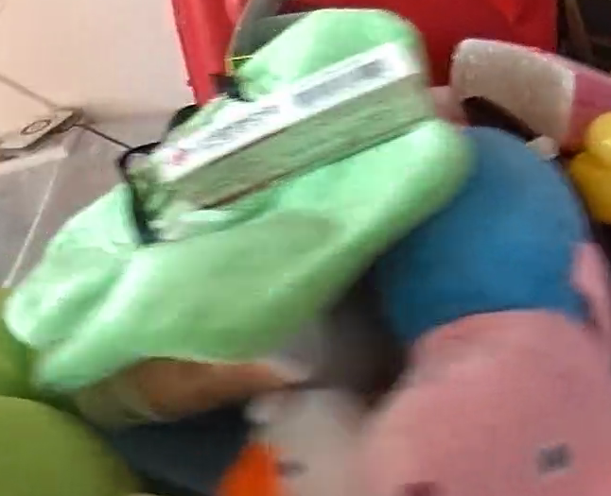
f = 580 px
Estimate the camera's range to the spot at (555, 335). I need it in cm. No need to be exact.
It's about 17 cm away.
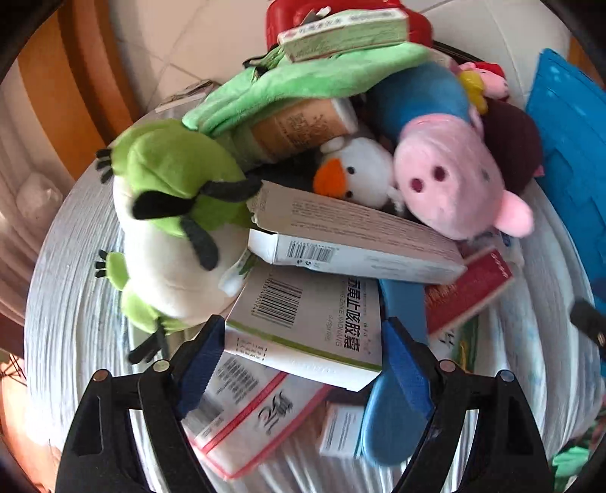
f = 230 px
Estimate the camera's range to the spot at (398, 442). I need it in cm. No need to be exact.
It's about 9 cm away.
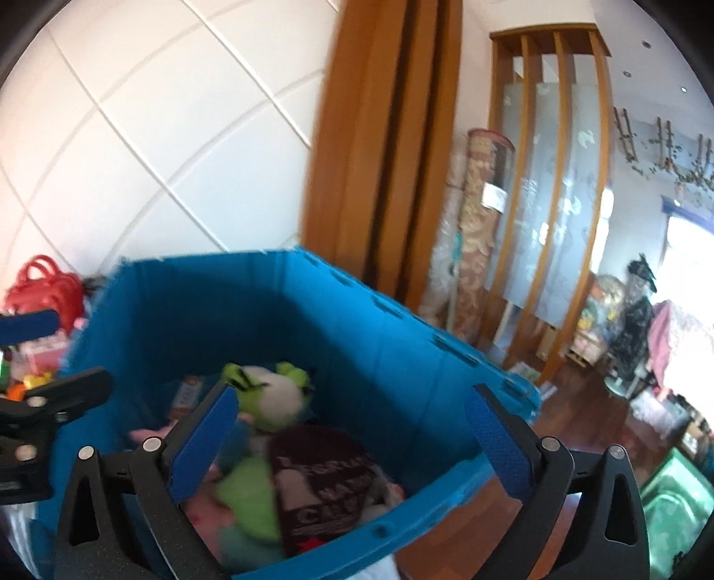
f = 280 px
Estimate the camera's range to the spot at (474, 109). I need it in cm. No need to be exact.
It's about 92 cm away.
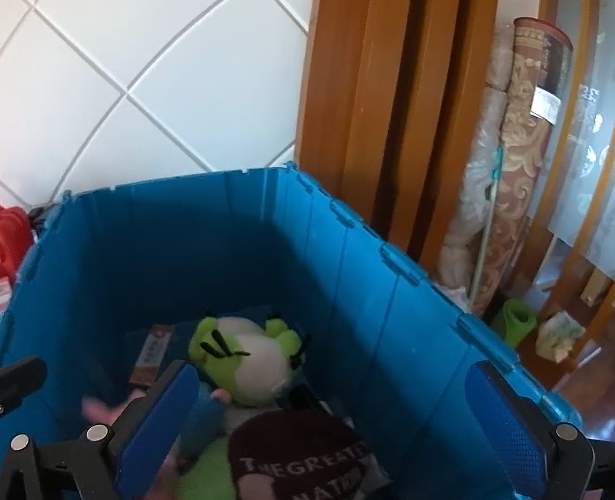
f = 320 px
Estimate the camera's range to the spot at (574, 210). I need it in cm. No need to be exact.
It's about 84 cm away.
